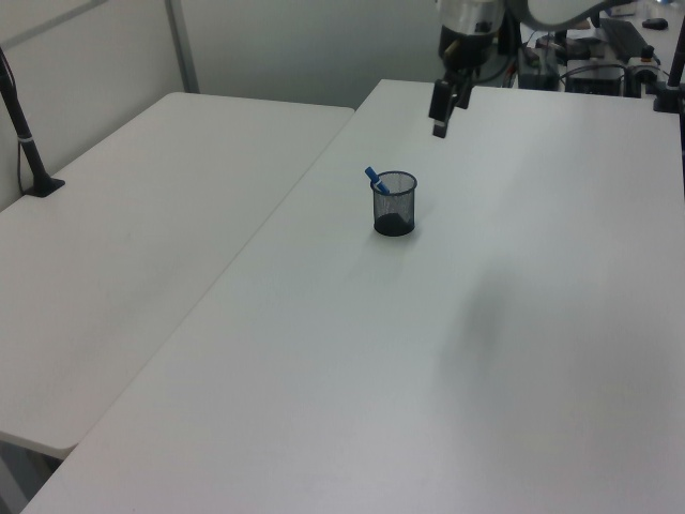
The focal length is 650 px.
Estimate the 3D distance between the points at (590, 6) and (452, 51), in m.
0.214
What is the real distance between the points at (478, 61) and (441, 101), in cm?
7.5
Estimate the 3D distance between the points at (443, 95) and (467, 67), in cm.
5.1
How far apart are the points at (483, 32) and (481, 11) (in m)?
0.033
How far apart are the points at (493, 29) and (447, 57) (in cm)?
7.4
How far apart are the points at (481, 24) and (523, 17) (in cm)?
10.0
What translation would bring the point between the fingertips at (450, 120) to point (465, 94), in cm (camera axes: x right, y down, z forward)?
2.5, -4.3, 0.7
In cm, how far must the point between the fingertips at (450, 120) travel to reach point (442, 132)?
5.5
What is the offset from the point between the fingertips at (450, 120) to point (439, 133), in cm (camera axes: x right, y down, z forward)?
-2.4, 2.9, -4.3
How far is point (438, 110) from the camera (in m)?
0.974
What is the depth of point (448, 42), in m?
0.921
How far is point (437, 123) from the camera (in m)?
0.995
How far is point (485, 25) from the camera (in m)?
0.881
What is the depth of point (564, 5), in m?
0.754
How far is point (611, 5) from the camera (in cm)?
76.1
